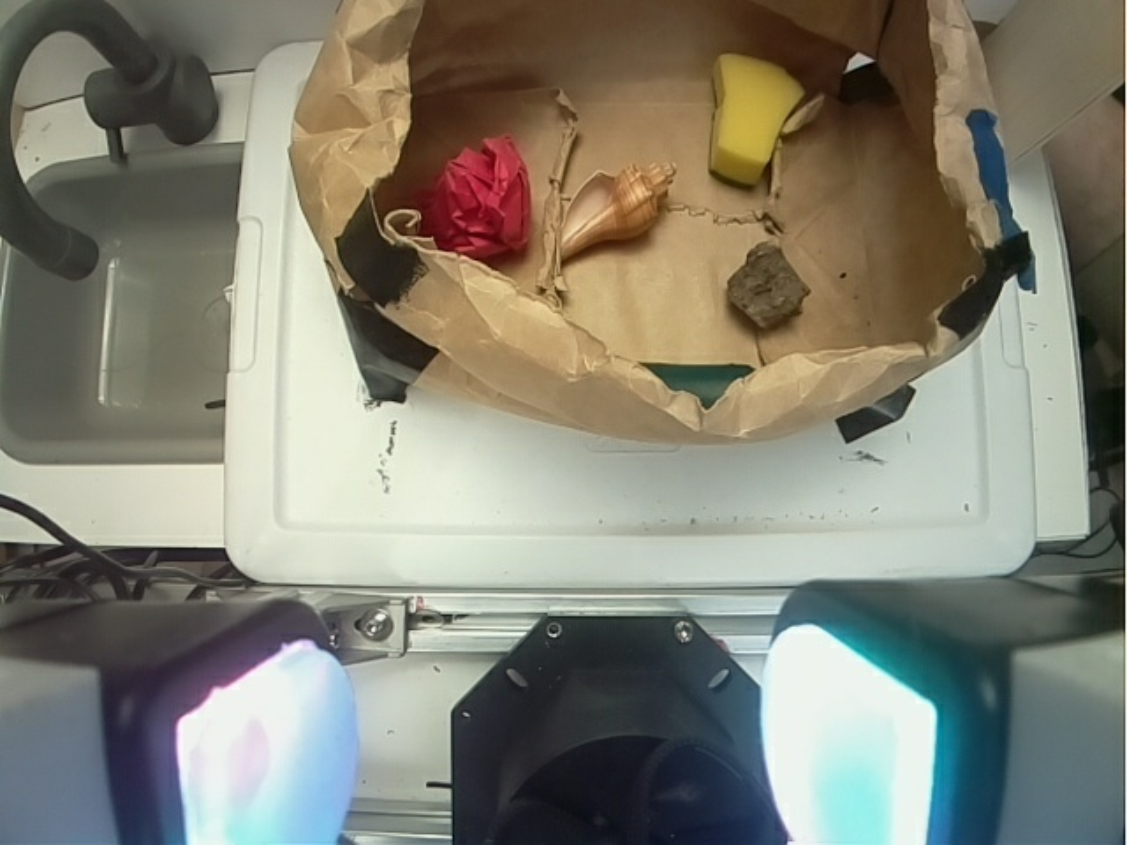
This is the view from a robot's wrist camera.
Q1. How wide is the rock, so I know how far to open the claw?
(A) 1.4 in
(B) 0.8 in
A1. (A)

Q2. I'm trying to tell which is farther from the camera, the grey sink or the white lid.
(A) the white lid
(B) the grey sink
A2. (B)

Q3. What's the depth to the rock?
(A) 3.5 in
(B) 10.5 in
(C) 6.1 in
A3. (B)

